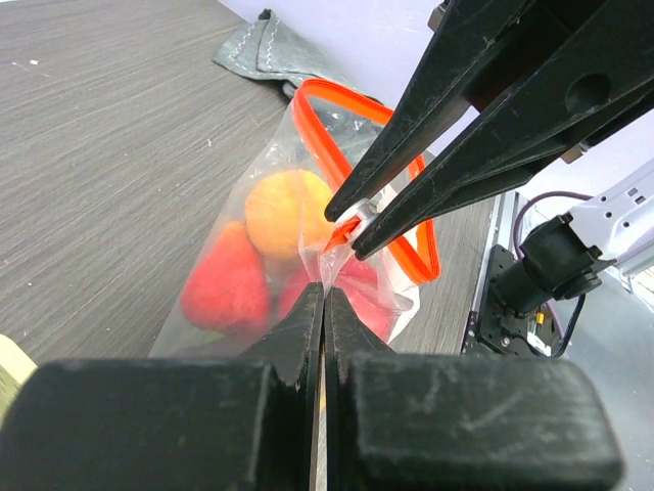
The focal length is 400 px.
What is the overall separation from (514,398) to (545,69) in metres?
0.092

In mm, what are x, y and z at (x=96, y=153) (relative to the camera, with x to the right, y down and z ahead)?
(-243, -98, 417)

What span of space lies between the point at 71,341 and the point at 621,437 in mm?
621

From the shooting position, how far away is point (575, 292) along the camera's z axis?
46.1 centimetres

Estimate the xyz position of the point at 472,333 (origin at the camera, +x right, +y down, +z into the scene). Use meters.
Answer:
(0.180, 0.107, 0.495)

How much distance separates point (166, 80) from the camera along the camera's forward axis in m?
0.537

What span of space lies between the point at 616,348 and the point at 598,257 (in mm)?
279

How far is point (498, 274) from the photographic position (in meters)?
0.561

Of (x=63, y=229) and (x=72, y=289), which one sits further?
(x=63, y=229)

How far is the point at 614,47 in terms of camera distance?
0.289 feet

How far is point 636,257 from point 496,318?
402mm

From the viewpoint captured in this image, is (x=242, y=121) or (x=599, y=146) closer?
(x=242, y=121)

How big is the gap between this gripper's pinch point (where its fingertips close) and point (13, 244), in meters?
0.313

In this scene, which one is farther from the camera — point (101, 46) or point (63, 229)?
point (101, 46)

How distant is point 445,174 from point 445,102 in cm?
2.0

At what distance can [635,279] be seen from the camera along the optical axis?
0.776 metres

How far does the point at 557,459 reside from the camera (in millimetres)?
30

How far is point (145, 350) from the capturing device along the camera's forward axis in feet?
1.058

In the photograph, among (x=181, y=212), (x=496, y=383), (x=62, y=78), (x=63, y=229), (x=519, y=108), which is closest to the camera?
(x=496, y=383)

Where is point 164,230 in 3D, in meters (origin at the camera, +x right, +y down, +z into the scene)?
(-0.162, -0.016, 0.397)

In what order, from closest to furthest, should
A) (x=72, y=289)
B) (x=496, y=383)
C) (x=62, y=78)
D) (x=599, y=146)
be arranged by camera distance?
(x=496, y=383) < (x=72, y=289) < (x=62, y=78) < (x=599, y=146)

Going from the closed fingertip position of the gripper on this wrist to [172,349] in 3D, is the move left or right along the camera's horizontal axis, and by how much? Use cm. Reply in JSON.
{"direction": "left", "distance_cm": 12.6}

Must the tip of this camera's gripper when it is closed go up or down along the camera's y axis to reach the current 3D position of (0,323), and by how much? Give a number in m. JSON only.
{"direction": "down", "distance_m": 0.039}

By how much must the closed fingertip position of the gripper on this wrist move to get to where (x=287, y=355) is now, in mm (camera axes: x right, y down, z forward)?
(-6, 5, -68)

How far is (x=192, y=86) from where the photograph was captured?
0.552 m

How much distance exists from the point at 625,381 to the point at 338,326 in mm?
659

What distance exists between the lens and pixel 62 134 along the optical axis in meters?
0.413
